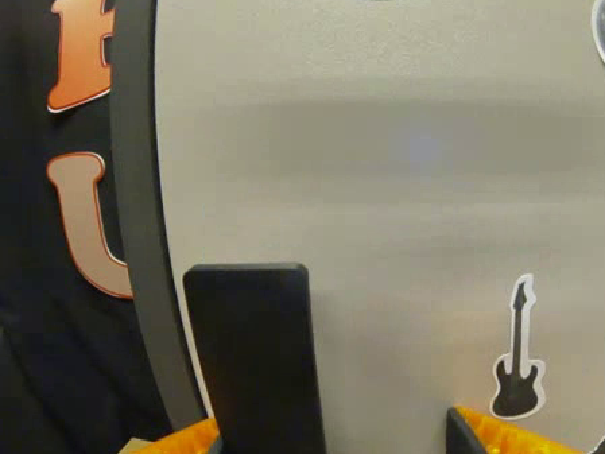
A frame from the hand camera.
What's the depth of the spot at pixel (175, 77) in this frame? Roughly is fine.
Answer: In camera coordinates, the spot at pixel (175, 77) has a depth of 12 centimeters.
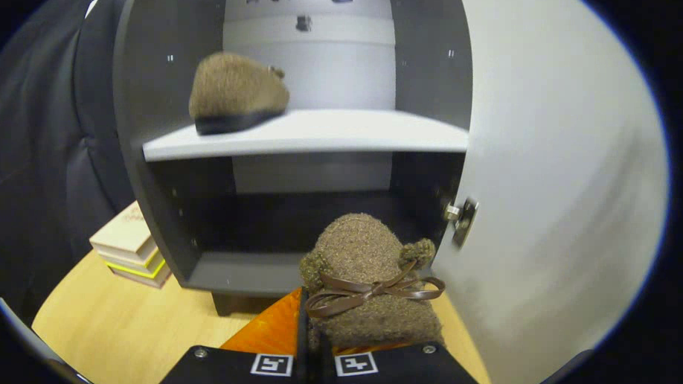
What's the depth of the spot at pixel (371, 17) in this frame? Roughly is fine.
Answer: In camera coordinates, the spot at pixel (371, 17) has a depth of 35 centimeters.
